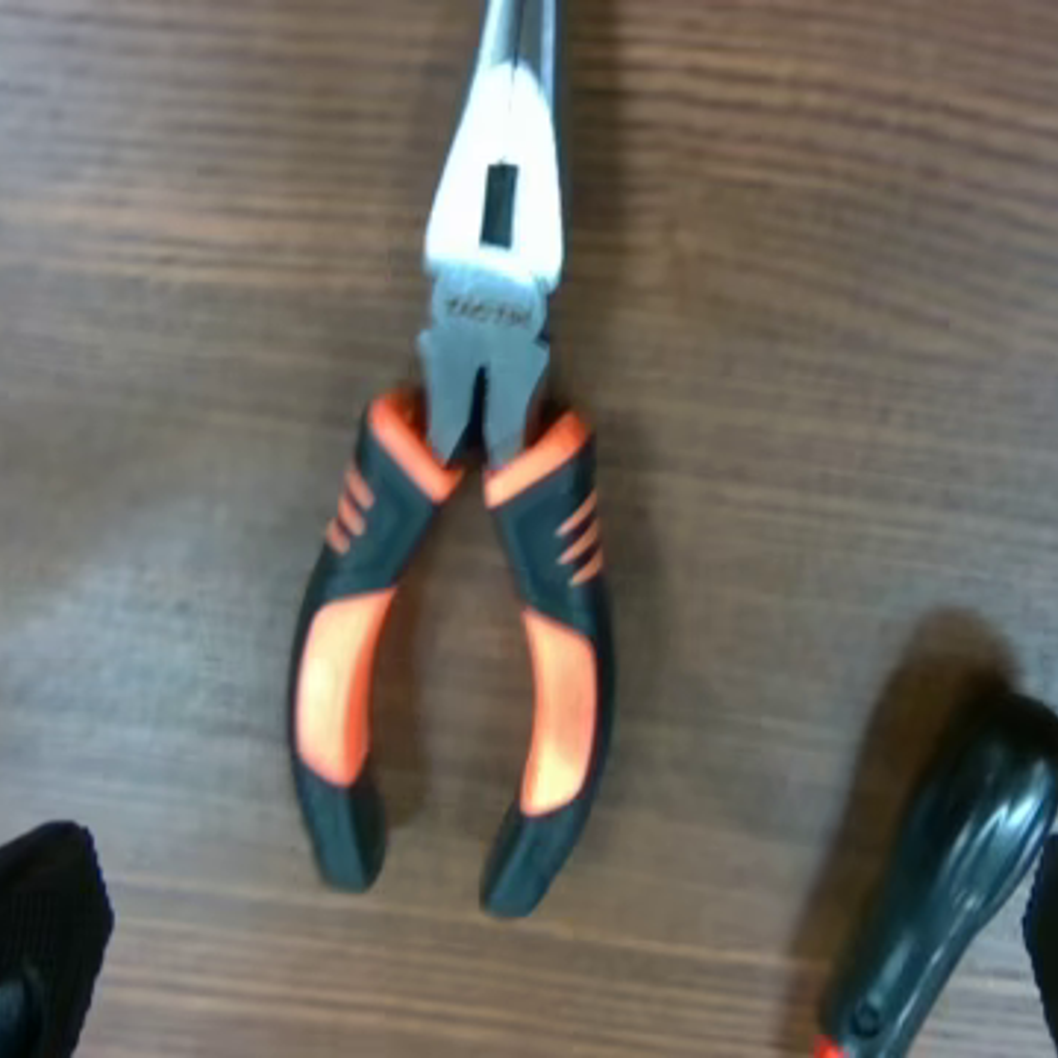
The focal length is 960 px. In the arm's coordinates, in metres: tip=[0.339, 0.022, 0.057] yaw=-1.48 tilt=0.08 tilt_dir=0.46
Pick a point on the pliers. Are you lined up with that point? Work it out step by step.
Pliers: pixel (477, 412)
Where the gripper would land: (575, 633)
Gap right in the picture ~ -0.015 m
Gap up in the picture ~ 0.034 m
Picture right, in the arm's axes = (cos(yaw), sin(yaw)) = (cos(-1.48), sin(-1.48)) = (0.091, -0.996)
Picture up, in the arm's axes = (-sin(yaw), cos(yaw)) = (0.996, 0.091)
Move = gap right * picture right + gap up * picture up = -0.015 * (0.091, -0.996) + 0.034 * (0.996, 0.091) = (0.032, 0.018) m
Goal = tip + move = (0.339, 0.022) + (0.032, 0.018) = (0.371, 0.040) m
Length of the move = sqrt(0.032**2 + 0.018**2) = 0.037 m
Lined up (within 0.02 m)? 0.037 >= 0.02, so no
